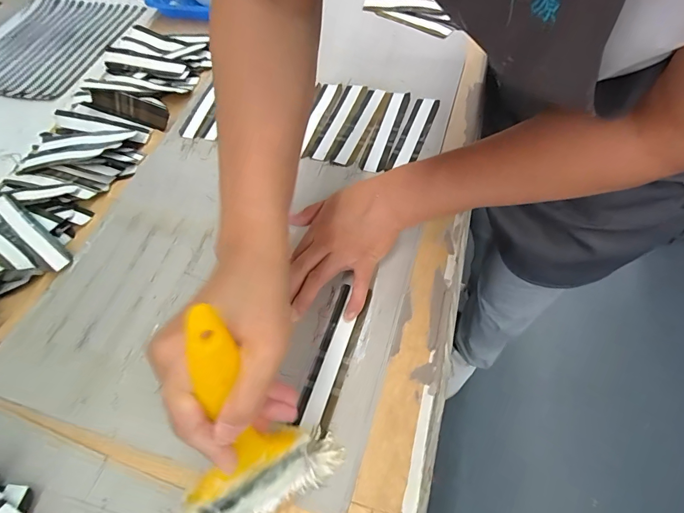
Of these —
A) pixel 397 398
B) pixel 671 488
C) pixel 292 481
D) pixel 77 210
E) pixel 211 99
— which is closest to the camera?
pixel 292 481

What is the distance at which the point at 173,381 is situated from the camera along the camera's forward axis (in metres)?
0.201

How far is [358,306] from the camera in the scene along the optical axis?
1.164ft

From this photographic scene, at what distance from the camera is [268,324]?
0.723ft

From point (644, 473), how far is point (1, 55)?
1888mm

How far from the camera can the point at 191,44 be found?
60.9 centimetres

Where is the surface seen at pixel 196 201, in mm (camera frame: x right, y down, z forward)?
(-167, -65, 463)

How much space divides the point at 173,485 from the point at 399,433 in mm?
182

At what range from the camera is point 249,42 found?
0.863 feet

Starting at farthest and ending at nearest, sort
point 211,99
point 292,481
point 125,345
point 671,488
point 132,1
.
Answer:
point 671,488
point 132,1
point 211,99
point 125,345
point 292,481

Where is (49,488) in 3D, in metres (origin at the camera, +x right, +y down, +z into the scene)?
(-0.231, 0.185, 0.325)

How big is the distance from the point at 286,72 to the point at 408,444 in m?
0.295

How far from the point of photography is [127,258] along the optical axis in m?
0.437

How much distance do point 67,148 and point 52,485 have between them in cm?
39.5

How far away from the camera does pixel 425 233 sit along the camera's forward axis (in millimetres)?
391

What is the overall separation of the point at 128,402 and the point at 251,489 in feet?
0.538

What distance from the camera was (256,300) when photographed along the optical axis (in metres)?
0.223

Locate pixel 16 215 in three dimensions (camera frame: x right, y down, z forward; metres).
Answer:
(-0.370, -0.047, 0.469)

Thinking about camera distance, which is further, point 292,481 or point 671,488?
point 671,488

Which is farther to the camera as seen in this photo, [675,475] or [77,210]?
[675,475]

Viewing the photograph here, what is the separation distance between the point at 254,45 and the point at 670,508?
1585 millimetres

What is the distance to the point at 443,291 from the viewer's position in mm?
359
